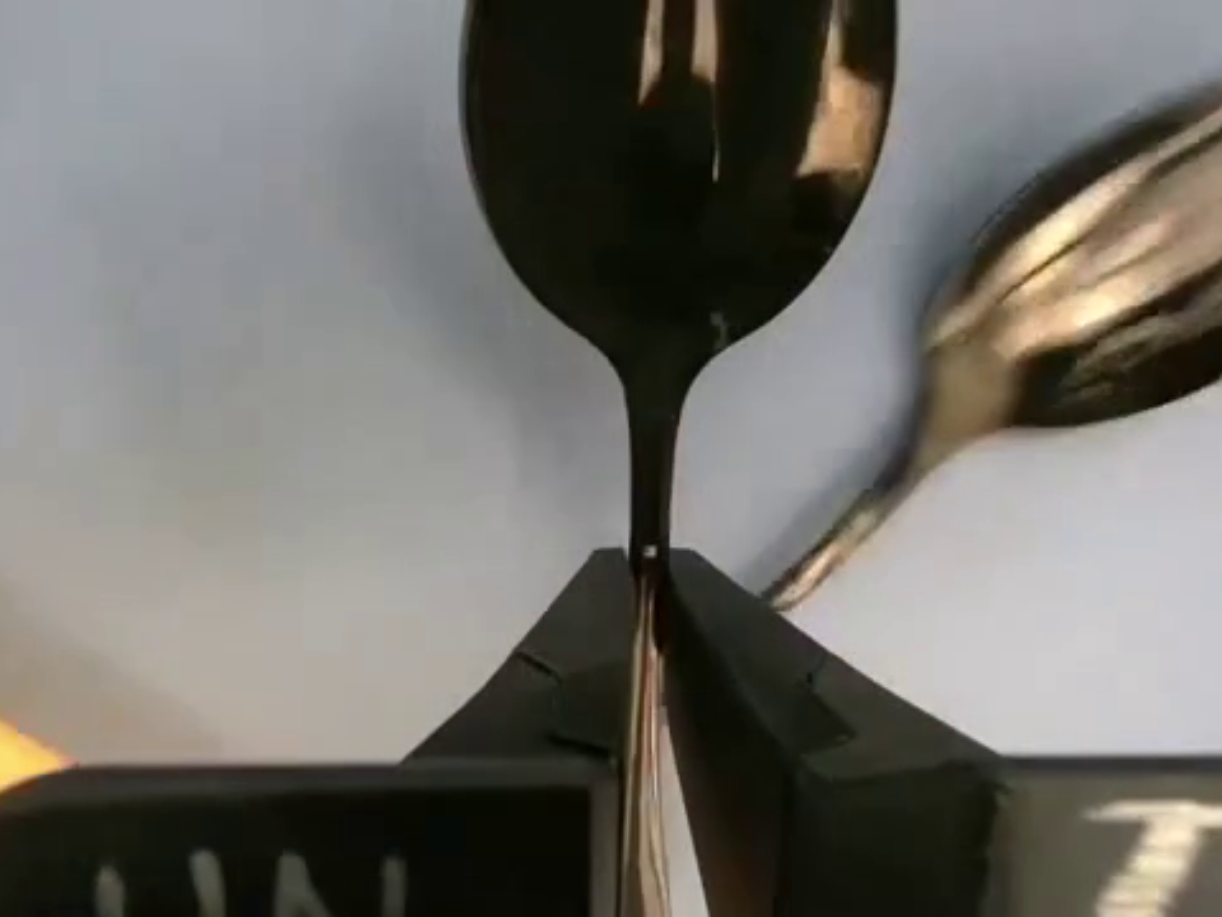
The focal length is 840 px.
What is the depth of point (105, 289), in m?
0.117
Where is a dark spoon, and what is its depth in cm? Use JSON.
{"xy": [675, 118], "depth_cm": 8.8}
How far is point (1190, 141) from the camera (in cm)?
10.3
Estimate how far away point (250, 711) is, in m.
0.150
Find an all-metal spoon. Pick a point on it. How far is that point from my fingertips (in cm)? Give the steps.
Where the fingertips would meet: at (669, 602), depth ≈ 10.9 cm
All-metal spoon: at (1174, 245), depth ≈ 10.6 cm
Ahead = object depth − fingertip depth = 10.6 − 10.9 = -0.3 cm
Right of the fingertips ≈ 6.5 cm
Down from the fingertips ≈ -4.6 cm
Distance = √(ahead² + right² + down²) = √((-0.3)² + 6.5² + (-4.6)²) = 8.0 cm
